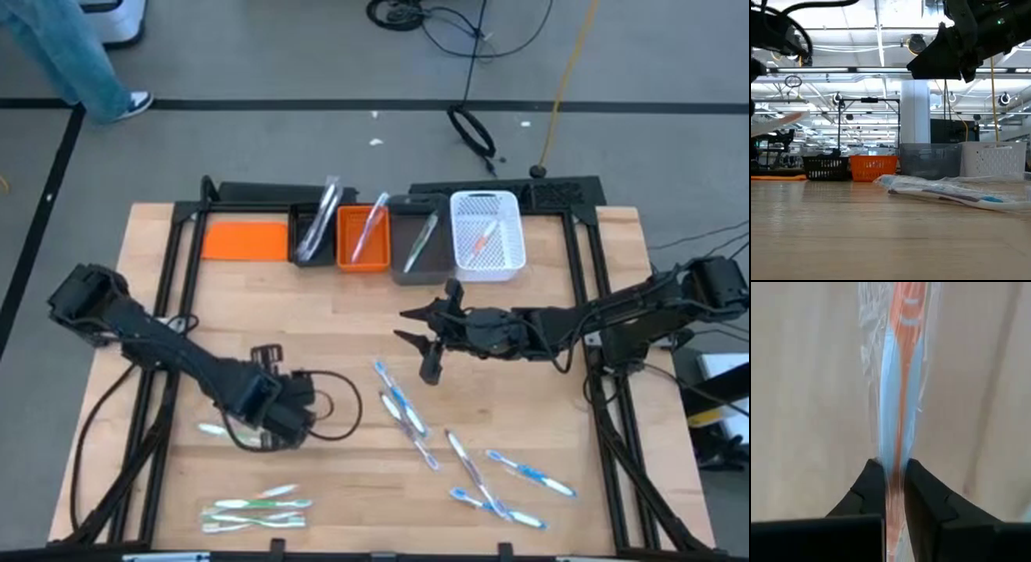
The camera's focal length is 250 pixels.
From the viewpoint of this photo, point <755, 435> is 188 millimeters away.
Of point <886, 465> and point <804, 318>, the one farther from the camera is point <804, 318>.
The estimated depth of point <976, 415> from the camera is 160 millimeters.
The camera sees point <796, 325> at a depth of 168 millimeters.
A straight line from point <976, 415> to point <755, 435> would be 162 millimeters long.
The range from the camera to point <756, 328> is 173 millimeters.
